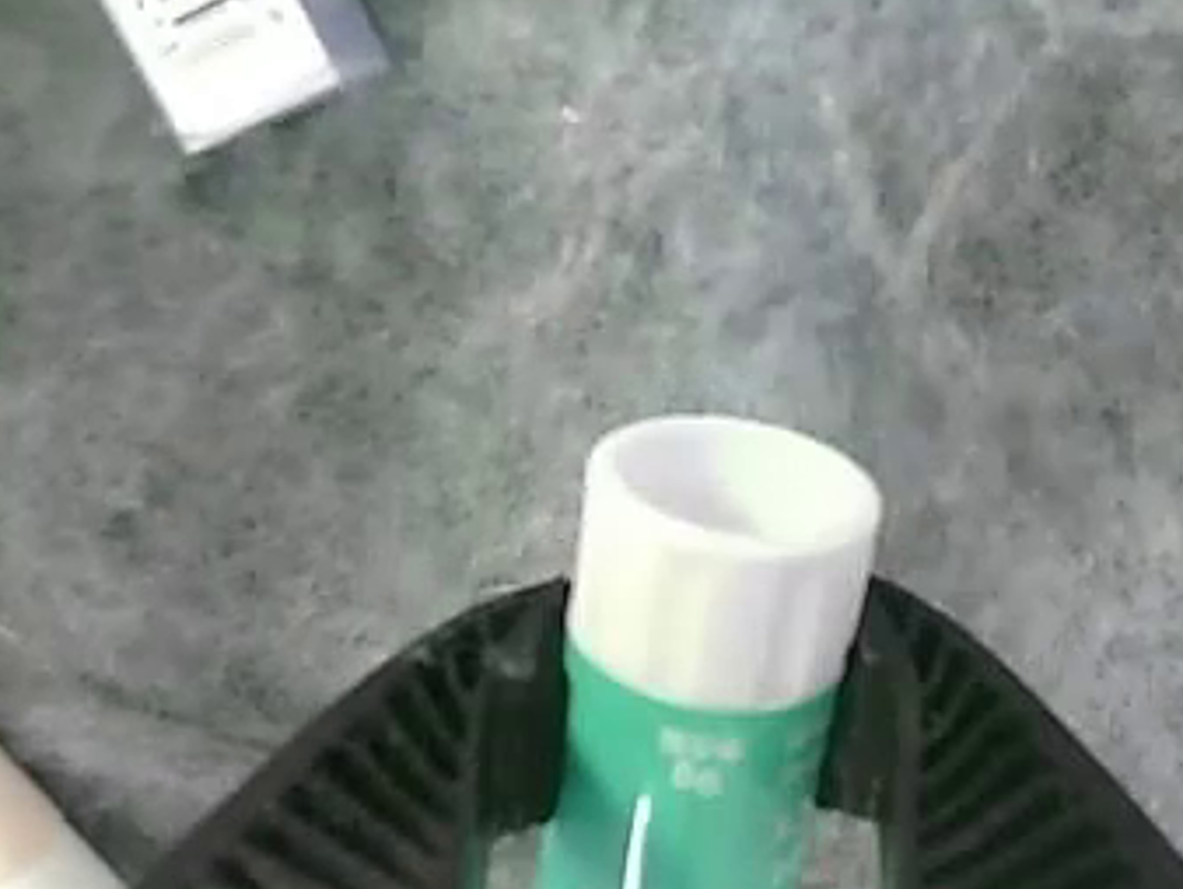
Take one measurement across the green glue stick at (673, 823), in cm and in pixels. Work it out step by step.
Physical span ≈ 1.9 cm
Endpoints: (557, 808), (804, 841)
Span in pixels = √((804 - 557)² + (841 - 808)²) = 249 px
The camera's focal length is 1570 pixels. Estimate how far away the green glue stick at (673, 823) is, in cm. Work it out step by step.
Depth = focal length · physical span / span in pixels = 1570 · 1.9 / 249 = 12.0 cm
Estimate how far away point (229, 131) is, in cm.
13.8
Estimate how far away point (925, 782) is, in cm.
10.8
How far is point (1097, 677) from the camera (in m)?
0.17
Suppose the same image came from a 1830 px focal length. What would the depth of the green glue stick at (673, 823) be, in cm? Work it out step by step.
Depth = focal length · physical span / span in pixels = 1830 · 1.9 / 249 = 14.0 cm
